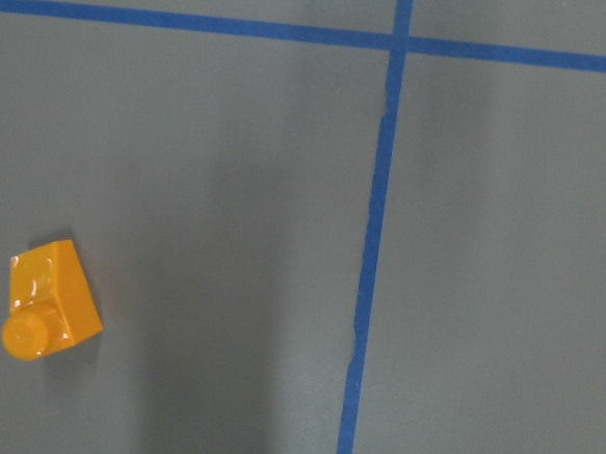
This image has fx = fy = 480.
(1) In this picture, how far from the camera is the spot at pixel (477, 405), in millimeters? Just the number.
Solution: 314
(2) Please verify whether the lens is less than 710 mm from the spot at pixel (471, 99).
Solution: yes
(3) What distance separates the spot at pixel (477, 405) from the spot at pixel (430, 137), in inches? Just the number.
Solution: 6.9
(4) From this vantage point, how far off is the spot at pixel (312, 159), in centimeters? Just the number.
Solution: 30.8
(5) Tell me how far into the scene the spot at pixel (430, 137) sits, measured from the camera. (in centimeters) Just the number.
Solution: 30.5
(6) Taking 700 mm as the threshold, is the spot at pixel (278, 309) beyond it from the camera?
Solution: no
